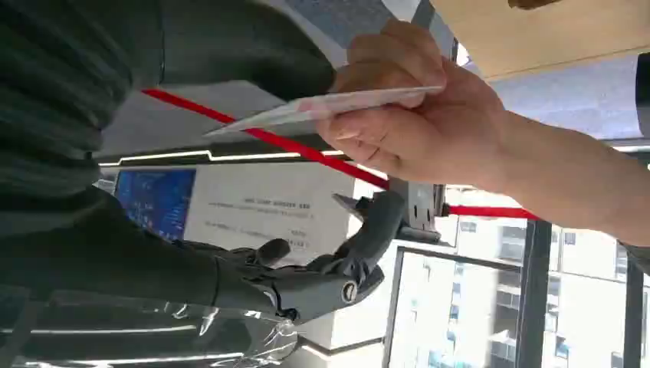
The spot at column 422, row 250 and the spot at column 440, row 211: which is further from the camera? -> the spot at column 422, row 250
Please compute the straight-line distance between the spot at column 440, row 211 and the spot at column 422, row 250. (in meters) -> 2.28 m
